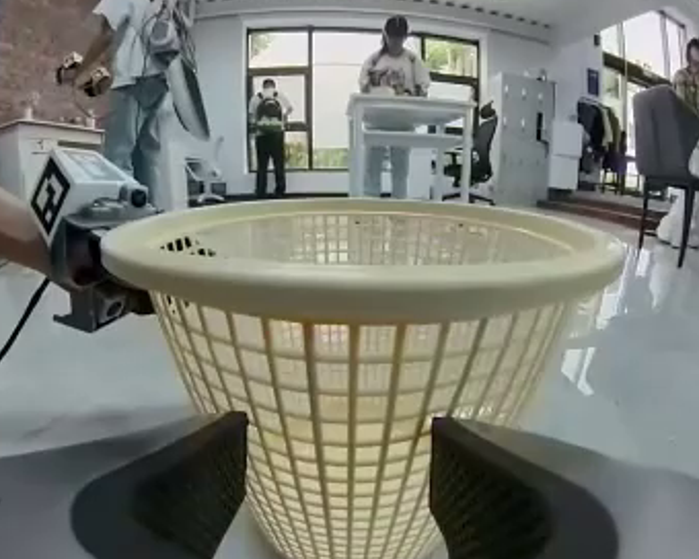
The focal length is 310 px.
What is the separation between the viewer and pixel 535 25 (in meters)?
3.581

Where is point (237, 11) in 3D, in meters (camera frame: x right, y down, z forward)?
(-1.507, -3.656, 3.299)

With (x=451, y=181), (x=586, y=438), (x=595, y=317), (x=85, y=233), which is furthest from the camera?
(x=451, y=181)

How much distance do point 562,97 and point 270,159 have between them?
181.33 inches

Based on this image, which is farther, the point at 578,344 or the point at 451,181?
the point at 451,181

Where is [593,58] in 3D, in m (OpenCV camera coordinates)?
(4.156, -3.720, 3.823)

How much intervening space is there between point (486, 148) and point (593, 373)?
3.260 m

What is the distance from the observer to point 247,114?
13.020 feet

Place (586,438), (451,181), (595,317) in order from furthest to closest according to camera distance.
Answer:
1. (451,181)
2. (595,317)
3. (586,438)

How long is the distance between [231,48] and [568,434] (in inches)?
203.50

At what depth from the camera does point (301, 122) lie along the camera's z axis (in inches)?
166.73

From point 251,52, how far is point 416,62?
3118 mm

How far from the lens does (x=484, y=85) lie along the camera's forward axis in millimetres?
4073

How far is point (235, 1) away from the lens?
10.635ft

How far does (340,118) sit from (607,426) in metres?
4.732

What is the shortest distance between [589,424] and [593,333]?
321mm

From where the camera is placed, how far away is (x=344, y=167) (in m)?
4.495

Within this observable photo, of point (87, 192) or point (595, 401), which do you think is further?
point (595, 401)

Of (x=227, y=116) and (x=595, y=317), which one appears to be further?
(x=227, y=116)

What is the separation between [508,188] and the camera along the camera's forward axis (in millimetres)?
4032

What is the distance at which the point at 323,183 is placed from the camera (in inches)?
171.76

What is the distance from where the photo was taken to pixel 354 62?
13.178 ft

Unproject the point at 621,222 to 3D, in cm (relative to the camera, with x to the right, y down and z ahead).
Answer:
(284.0, -57.7, 263.4)
